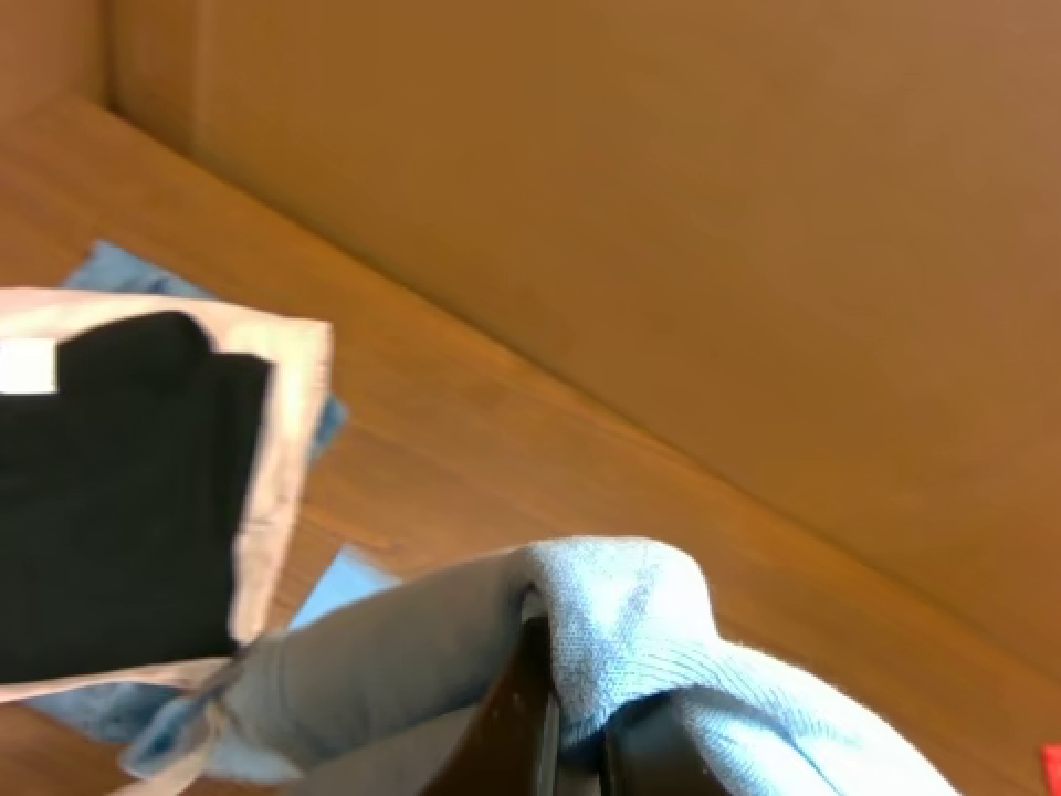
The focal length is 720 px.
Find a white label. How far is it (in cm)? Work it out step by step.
Pixel: (27, 354)
Endpoints: (24, 339), (24, 394)
Span in pixels = 394 - 339 = 55 px
Real span ≈ 3.5 cm
Depth = focal length · real span / span in pixels = 720 · 3.5 / 55 = 45.8 cm
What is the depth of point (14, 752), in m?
0.432
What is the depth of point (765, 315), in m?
0.642
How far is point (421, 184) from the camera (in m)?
0.653
